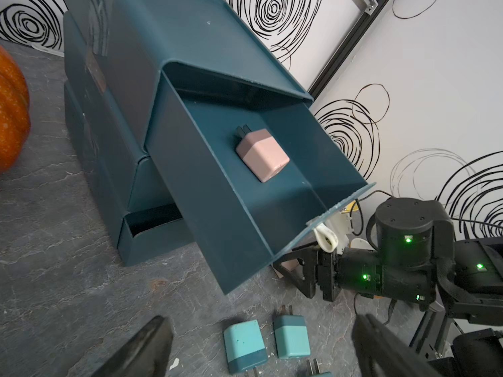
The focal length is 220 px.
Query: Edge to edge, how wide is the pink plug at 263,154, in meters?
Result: 0.043 m.
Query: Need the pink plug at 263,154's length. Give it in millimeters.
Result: 66 mm.
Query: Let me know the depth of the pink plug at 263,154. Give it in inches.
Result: 9.1 in.
